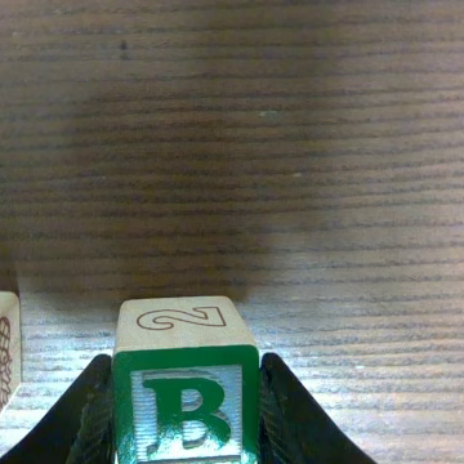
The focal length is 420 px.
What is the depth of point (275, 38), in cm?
10.1
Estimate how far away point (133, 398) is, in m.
0.078
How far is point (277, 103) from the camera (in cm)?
10.4
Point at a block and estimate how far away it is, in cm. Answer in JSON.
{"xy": [187, 358], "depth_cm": 7.8}
